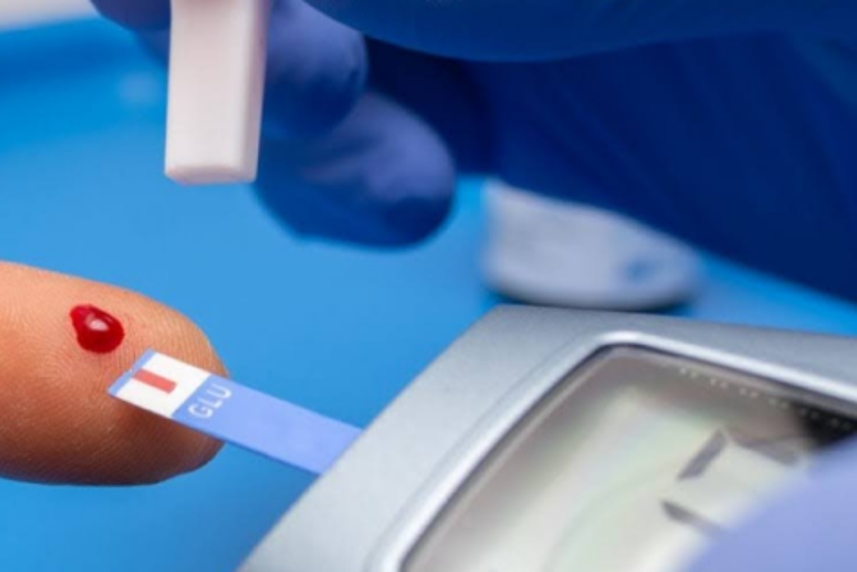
Between the meter screen bezel near 506,432 and the meter display screen near 621,495, the distance is 1.0 cm.
Along the camera's viewing axis, pixel 780,248 is 25.5 cm out.
The camera depth at the meter display screen is 16.4 cm.
In this image, the depth of the blue test strip near 235,412 is roughly 18.6 cm.
Looking through the camera, the meter screen bezel is about 17.0 cm away.
In this image, pixel 729,69 is behind pixel 704,369 by roughly 6.6 cm.
